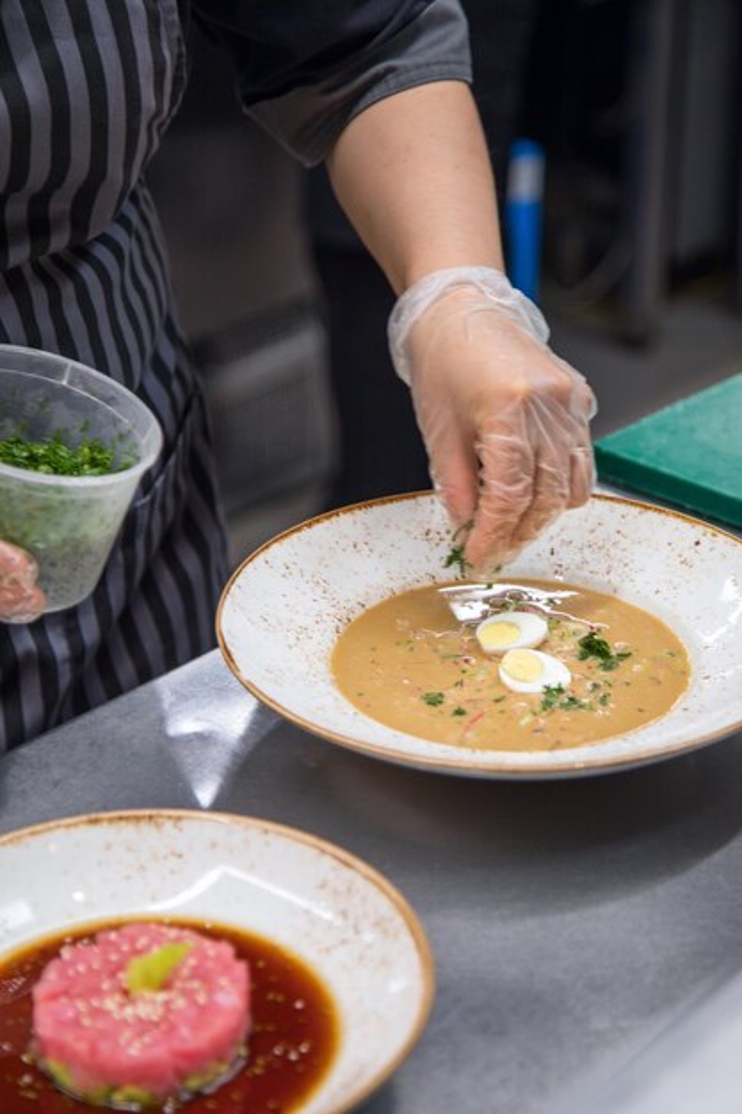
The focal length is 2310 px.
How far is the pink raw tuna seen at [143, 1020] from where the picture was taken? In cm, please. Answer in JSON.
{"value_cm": 81}
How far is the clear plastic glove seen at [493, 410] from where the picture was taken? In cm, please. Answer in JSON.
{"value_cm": 110}
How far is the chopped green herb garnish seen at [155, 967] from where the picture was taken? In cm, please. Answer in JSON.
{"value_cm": 82}
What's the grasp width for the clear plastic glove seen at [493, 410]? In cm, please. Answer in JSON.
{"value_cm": 8}
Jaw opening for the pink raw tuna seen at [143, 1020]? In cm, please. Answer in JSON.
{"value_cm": 8}
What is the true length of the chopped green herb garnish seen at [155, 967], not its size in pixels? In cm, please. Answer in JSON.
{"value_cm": 3}
